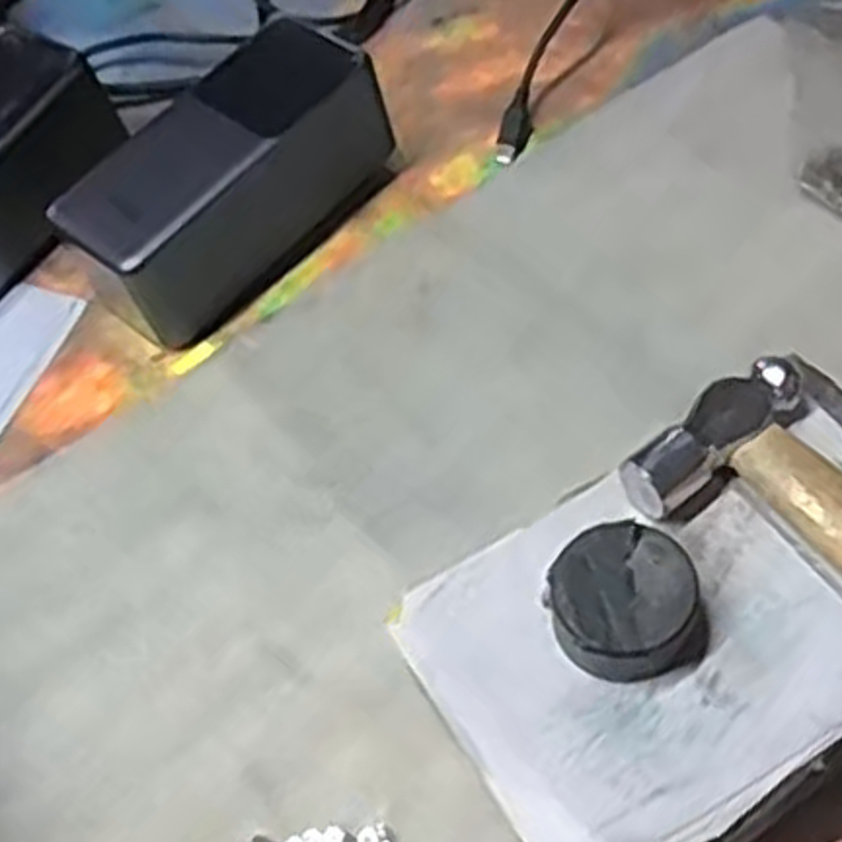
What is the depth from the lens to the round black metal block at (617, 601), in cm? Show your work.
Edges: (544, 603), (705, 604)
True span parallel to the image plane ≈ 4.3 cm
Span in the image = √((705 − 544)² + (604 − 603)²) = 161 px
Focal length ≈ 1220 px
Distance from the camera = focal length × true span / span in the image = 1220 × 4.3 / 161 = 32.6 cm
